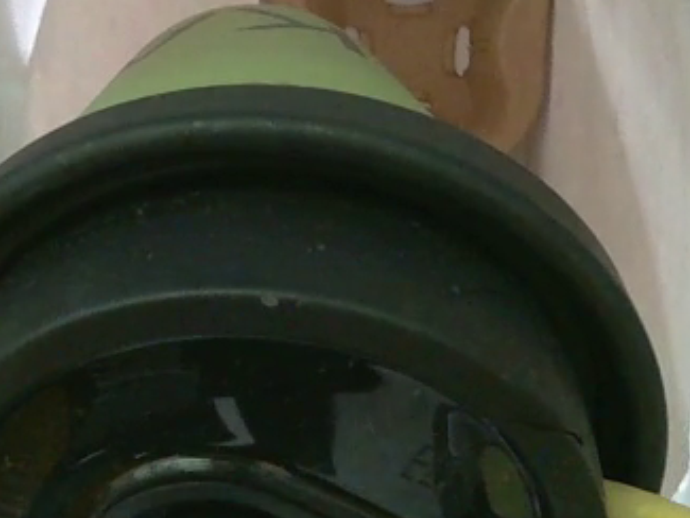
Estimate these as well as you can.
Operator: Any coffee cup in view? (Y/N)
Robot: Y
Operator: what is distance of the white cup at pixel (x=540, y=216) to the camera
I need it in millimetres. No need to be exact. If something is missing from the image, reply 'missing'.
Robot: missing
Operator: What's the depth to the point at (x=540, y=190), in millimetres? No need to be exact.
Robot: About 81 mm from the camera.
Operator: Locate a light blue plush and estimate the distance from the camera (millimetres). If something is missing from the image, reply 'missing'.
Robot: missing
